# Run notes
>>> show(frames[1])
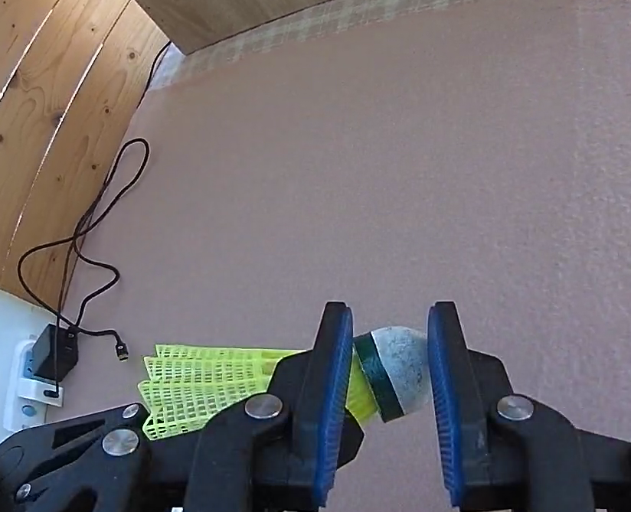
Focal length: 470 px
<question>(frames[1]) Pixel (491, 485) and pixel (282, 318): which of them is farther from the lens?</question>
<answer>pixel (282, 318)</answer>
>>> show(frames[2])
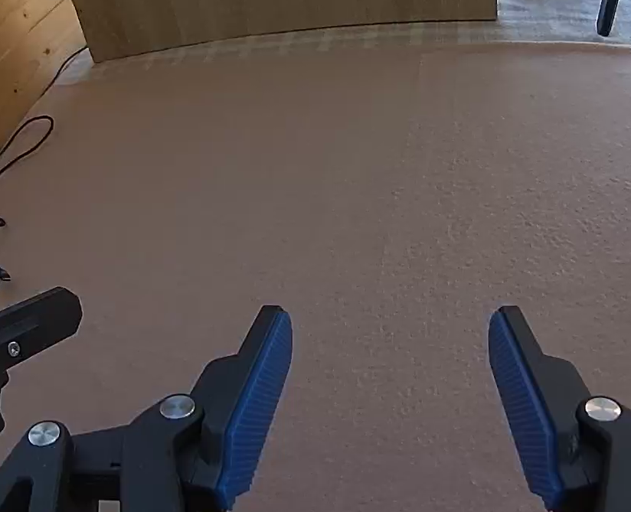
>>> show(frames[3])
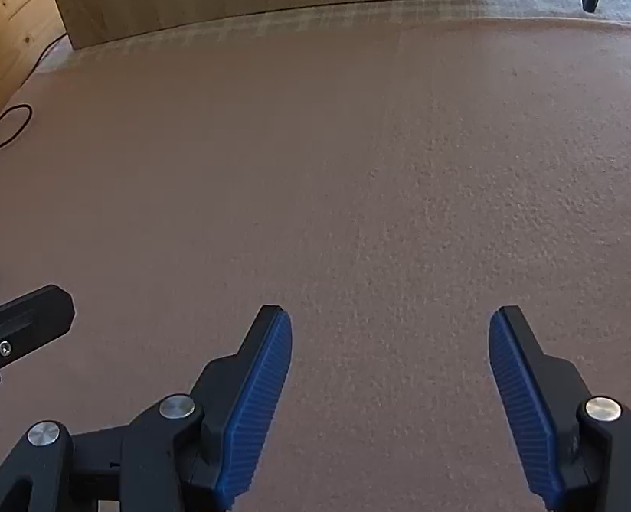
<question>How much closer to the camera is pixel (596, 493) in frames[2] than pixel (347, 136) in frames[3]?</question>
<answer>27.9 centimetres</answer>
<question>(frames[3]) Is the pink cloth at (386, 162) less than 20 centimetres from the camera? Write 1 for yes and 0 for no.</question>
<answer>0</answer>
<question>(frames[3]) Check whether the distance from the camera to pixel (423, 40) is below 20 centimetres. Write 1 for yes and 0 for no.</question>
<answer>0</answer>
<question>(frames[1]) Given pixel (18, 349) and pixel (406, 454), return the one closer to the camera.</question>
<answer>pixel (406, 454)</answer>
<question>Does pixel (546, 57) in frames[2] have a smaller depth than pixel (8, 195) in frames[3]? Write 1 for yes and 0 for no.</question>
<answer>1</answer>
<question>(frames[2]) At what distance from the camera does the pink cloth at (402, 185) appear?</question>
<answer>32.8 centimetres</answer>
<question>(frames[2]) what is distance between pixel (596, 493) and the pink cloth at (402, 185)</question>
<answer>28.3 centimetres</answer>
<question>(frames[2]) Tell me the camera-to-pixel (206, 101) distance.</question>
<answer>45.6 centimetres</answer>
